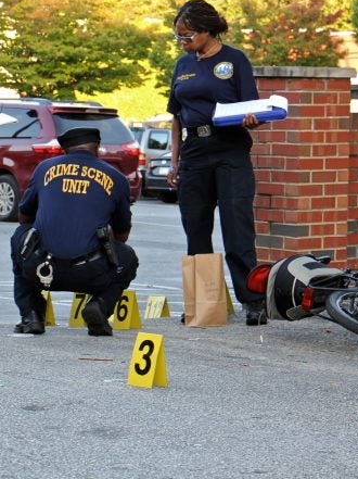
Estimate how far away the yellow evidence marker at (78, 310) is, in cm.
1598.7
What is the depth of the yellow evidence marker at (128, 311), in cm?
1540.7
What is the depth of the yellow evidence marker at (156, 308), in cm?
1697.6
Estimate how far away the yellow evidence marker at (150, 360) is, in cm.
1164.1
